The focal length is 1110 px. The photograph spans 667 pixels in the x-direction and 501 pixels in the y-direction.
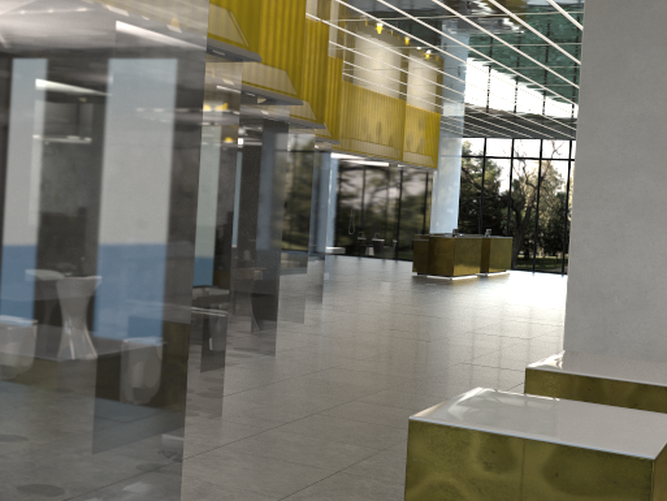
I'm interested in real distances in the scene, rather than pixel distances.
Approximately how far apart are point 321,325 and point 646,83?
36.4 feet

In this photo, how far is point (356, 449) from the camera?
11138mm

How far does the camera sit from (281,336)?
19904 millimetres

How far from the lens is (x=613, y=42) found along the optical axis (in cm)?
1222

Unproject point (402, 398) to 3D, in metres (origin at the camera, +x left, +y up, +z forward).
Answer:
(-0.79, -1.84, 14.39)

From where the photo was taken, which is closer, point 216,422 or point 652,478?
point 652,478

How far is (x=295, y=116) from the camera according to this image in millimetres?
20948

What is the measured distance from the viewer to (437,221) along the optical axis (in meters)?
50.3

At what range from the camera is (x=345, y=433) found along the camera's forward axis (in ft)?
38.8

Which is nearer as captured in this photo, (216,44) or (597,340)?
(216,44)

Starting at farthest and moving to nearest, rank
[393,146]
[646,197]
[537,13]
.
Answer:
[393,146] → [537,13] → [646,197]

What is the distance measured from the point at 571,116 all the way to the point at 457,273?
272 inches

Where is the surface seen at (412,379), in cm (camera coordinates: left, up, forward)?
(-103, -179, 1615)

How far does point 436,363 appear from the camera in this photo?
59.2 ft

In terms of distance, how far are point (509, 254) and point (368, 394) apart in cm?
3610

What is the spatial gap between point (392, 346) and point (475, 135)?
33406mm

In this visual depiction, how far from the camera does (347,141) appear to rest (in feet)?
106

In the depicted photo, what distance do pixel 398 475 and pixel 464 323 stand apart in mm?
15073

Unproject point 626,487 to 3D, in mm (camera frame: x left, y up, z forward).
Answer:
(-1465, -1223, 6278)

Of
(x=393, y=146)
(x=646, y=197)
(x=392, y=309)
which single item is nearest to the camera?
(x=646, y=197)

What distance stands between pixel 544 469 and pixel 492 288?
105ft

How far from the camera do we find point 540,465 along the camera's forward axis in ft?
21.1
